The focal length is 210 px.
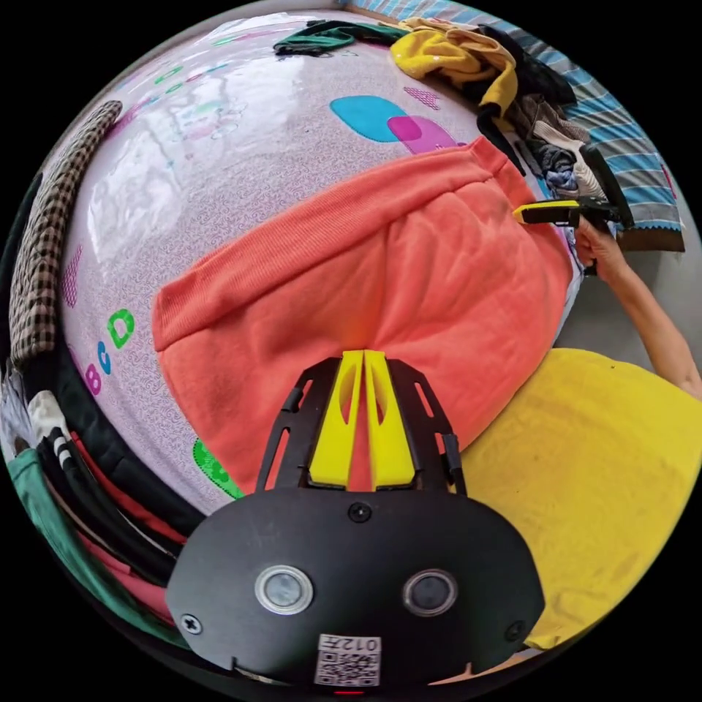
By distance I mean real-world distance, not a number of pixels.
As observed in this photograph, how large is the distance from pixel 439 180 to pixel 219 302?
9.38 inches

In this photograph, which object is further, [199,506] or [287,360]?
[199,506]

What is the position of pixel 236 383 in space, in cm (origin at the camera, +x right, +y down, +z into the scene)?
(-9.1, 2.0, 14.5)

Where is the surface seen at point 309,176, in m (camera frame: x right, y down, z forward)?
(-0.049, -0.205, 0.178)

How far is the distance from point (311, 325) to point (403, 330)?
7.4cm

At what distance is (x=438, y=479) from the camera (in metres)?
0.06

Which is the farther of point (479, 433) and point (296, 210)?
point (479, 433)

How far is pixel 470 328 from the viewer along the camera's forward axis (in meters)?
0.18

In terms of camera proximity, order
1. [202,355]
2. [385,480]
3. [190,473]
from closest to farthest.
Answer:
[385,480] < [202,355] < [190,473]

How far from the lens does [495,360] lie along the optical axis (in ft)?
0.60

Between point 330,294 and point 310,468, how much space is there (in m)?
0.12

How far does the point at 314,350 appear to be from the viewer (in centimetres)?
14.9

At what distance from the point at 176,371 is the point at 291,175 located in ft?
0.76

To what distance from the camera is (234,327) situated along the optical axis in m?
0.14

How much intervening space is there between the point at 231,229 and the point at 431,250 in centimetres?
20.0

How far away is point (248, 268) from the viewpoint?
131 mm

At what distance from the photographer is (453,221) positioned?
16.2 centimetres

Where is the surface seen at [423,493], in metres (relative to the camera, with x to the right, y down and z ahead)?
(0.020, 0.040, 0.050)

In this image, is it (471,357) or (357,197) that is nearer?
(357,197)

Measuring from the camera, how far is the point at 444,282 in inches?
6.60

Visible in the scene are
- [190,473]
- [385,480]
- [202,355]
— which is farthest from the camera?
[190,473]

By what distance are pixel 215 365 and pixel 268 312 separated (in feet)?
0.19

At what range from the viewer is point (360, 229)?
14.2 cm
